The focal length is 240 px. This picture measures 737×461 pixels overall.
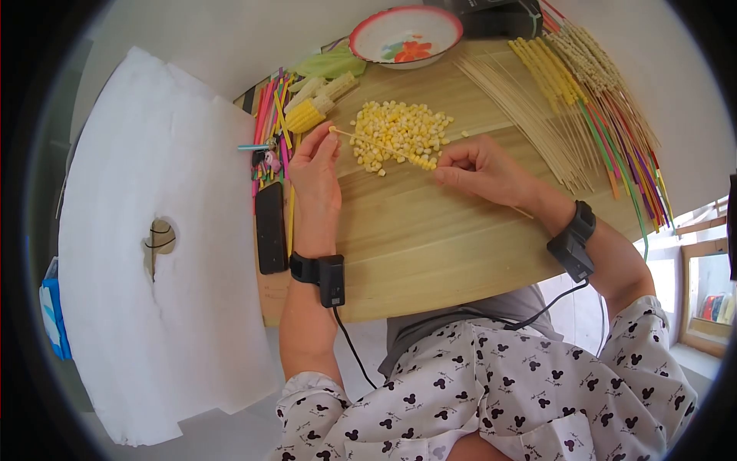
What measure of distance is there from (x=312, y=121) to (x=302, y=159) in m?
0.116

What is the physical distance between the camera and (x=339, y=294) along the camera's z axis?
285 mm

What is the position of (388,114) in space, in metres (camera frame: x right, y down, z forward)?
(0.002, -0.180, 0.345)

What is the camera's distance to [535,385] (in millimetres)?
174

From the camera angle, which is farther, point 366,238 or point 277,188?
point 277,188

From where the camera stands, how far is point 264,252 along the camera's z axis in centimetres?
38.7

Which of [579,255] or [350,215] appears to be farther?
[350,215]

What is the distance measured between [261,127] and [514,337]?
1.973 feet

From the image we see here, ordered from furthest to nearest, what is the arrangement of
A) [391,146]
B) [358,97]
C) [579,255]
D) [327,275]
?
[358,97]
[391,146]
[327,275]
[579,255]

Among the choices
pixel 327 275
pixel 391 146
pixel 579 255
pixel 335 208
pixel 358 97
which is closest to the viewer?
pixel 579 255

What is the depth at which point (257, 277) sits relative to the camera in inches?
15.41

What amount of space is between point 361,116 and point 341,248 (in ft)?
0.735

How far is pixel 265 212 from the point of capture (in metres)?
0.398

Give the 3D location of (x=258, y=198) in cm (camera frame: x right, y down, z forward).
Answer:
(-25.3, -5.9, 41.1)

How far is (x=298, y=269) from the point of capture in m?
0.294

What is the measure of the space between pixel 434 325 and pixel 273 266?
0.326 m

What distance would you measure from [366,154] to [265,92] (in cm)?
35.9

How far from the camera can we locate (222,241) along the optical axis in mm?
347

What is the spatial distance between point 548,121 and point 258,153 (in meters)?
0.529

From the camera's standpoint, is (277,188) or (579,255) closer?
(579,255)

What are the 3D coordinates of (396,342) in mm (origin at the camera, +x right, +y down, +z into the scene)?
(19, 246, 464)

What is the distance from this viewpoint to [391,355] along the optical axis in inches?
17.94

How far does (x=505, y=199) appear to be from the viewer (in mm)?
235
